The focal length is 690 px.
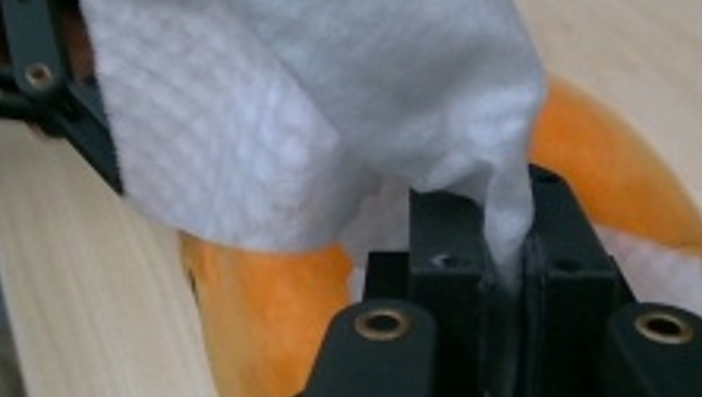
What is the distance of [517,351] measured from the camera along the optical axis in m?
0.09

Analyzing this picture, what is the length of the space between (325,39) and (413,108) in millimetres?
14

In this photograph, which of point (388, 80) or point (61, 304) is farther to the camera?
point (61, 304)

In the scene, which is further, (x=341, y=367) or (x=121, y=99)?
(x=121, y=99)

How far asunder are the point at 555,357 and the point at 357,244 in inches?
2.00

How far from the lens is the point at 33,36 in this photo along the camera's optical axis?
0.17 m

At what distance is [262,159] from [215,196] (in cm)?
1.5

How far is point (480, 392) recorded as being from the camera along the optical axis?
7.8 cm

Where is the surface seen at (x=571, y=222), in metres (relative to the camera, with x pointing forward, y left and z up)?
(0.085, -0.028, -0.003)

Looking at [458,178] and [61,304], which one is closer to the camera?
[458,178]

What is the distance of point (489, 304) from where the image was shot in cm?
8.7

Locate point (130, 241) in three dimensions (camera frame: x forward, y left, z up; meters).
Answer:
(0.281, 0.086, -0.016)

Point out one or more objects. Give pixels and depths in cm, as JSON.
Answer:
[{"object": "white wipe", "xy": [284, 23], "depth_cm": 7.9}]

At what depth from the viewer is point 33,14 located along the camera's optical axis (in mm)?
174

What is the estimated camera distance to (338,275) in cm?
12.1

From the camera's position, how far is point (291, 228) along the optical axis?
0.11m

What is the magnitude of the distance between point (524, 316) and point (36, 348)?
226mm

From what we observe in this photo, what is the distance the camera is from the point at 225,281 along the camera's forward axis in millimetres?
134
